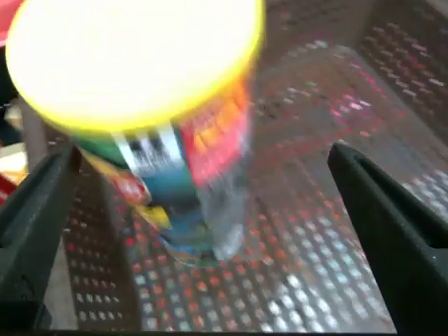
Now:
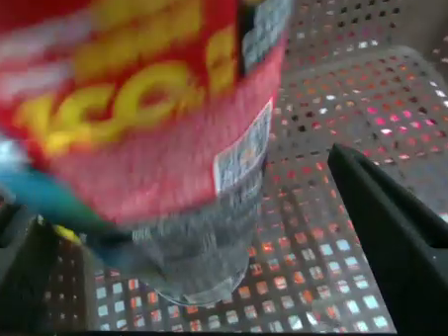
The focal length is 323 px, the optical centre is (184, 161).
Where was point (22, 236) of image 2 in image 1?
on the gripper
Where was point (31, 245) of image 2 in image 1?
on the gripper
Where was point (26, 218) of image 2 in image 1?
on the gripper
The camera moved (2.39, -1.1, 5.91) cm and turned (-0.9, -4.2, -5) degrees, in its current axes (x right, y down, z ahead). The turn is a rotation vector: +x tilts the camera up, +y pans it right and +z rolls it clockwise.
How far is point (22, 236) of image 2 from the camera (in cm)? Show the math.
In image 1: it moves with the camera, so can't triangulate
Estimated depth ~ 7.5 cm
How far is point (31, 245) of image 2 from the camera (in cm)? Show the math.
In image 1: it moves with the camera, so can't triangulate
Estimated depth ~ 7.7 cm
